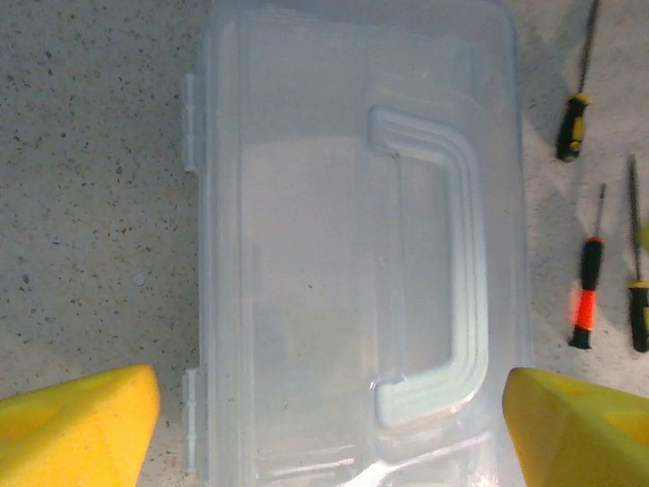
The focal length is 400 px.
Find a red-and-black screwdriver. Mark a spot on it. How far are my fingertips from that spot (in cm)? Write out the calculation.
Where the fingertips would meet: pixel (329, 388), depth ~ 9.3 cm
Red-and-black screwdriver: pixel (593, 248), depth ~ 33.0 cm
Ahead = object depth - fingertip depth = 33.0 - 9.3 = 23.7 cm
Right of the fingertips ~ 22.6 cm
Down from the fingertips ~ -3.0 cm
Straight-line distance = sqrt(ahead**2 + right**2 + down**2) = sqrt(23.7**2 + 22.6**2 + (-3.0)**2) = 32.9 cm
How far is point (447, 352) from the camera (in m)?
0.299
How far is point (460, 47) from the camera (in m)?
0.321
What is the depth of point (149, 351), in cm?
25.0
